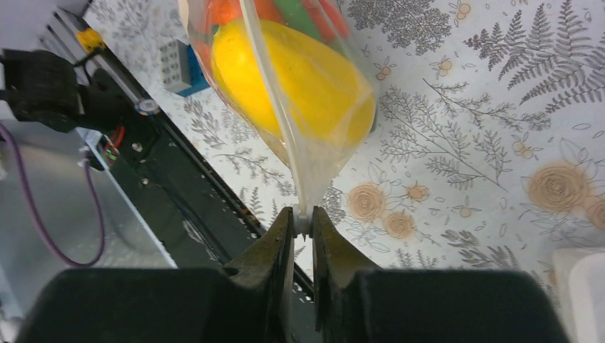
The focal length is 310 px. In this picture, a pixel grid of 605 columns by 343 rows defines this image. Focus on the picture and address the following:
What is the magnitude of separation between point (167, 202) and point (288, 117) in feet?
1.186

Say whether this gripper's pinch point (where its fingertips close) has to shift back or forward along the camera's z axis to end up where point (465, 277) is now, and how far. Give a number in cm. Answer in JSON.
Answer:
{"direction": "back", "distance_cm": 11.6}

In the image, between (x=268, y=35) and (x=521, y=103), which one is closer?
(x=268, y=35)

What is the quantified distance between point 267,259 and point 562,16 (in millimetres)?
356

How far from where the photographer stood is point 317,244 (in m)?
0.094

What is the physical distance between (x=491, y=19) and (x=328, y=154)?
26.1cm

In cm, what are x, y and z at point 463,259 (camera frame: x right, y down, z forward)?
(15.2, 8.1, 29.5)

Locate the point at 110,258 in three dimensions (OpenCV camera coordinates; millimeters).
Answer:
(-309, 132, 485)

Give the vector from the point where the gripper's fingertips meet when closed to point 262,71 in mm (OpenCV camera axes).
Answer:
(-20, -68, -1)

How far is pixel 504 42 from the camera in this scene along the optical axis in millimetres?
296

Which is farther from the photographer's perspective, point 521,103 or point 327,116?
point 521,103

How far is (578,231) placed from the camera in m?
0.262

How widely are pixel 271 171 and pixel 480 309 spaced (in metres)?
0.360

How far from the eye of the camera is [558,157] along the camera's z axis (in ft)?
0.893

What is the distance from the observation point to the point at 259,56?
14.6 cm

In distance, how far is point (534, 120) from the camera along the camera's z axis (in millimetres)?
282

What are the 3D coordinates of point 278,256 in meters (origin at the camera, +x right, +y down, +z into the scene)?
(-0.008, 0.023, 0.086)

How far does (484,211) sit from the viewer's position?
0.956ft

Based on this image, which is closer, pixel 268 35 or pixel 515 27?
pixel 268 35

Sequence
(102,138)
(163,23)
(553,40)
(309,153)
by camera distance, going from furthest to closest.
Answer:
1. (102,138)
2. (163,23)
3. (553,40)
4. (309,153)

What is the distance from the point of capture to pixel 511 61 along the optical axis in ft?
0.958

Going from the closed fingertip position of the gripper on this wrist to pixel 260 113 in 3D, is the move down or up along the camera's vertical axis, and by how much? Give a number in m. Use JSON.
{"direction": "up", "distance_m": 0.051}

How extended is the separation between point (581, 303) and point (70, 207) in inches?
26.80

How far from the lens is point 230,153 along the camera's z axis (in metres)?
0.411

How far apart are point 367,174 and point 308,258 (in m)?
0.264

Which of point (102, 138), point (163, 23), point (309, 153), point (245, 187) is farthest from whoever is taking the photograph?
point (102, 138)

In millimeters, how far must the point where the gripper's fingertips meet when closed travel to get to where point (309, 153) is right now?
29
